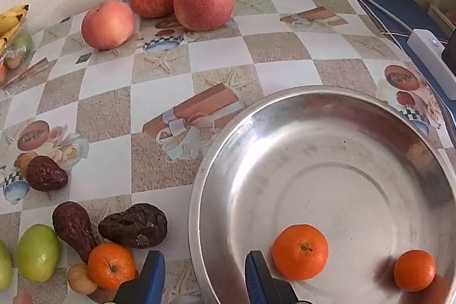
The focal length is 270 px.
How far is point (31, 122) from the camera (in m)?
0.273
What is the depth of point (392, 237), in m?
0.180
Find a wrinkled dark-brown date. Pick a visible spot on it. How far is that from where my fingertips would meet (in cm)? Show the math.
Where the fingertips would meet: at (204, 263), depth ≈ 12.9 cm
Wrinkled dark-brown date: at (141, 225), depth ≈ 17.8 cm
Forward = object depth − fingertip depth = 17.8 − 12.9 = 4.9 cm
Right of the fingertips ≈ -4.2 cm
Down from the fingertips ≈ -1.2 cm
Straight-line distance = √(forward² + right² + down²) = √(4.9² + (-4.2)² + (-1.2)²) = 6.6 cm
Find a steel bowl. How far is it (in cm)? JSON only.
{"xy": [331, 160], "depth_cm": 21.2}
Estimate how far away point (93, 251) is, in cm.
18.0
